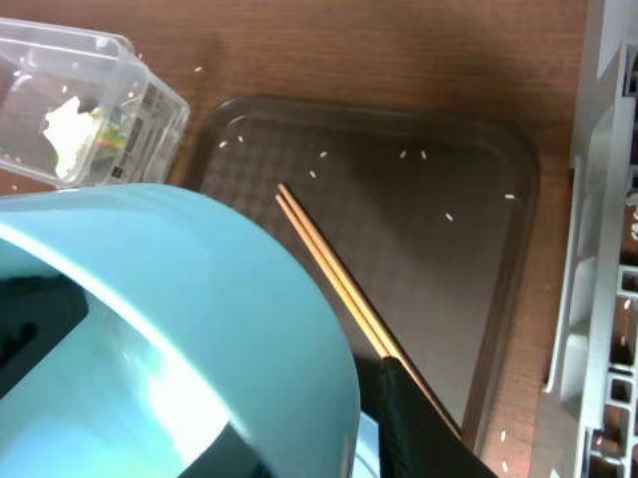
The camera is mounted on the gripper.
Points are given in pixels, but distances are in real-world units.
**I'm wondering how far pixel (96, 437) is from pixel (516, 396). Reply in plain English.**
Around 25.1 cm.

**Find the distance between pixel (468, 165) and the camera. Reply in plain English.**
It's 32.2 cm away.

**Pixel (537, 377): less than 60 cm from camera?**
Yes

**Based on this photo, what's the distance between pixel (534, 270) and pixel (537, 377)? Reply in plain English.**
7.2 cm

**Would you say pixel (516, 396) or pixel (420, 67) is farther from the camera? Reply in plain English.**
Pixel (420, 67) lies farther out.

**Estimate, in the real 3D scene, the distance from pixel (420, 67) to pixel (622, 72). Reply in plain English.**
That's roughly 17.4 cm.

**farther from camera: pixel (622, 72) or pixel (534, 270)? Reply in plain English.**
Pixel (534, 270) is the more distant one.

